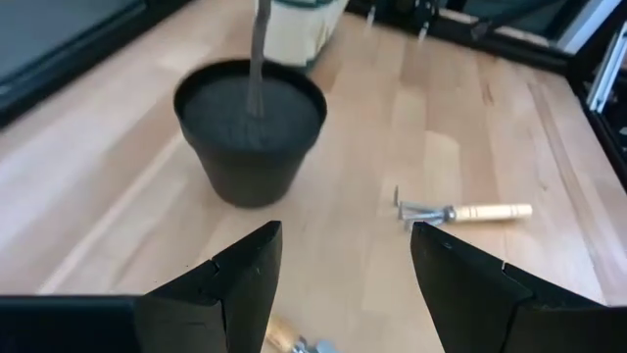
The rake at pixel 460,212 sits 34.4 cm from the camera.
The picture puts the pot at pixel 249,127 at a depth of 26.1 cm.
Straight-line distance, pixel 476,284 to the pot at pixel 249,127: 22.2 cm.
